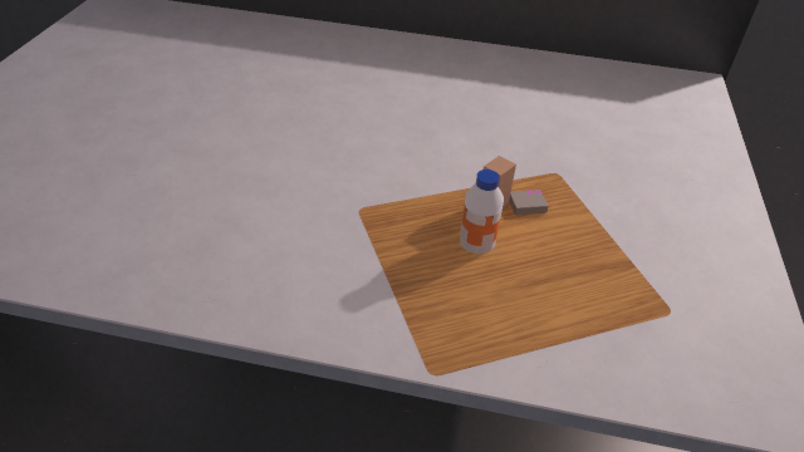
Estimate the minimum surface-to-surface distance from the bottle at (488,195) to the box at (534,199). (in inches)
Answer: 2.4
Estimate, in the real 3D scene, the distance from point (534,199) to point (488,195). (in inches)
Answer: 6.3
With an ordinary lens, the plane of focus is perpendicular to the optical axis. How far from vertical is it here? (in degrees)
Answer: 42
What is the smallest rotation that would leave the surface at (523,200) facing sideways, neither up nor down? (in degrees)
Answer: 90
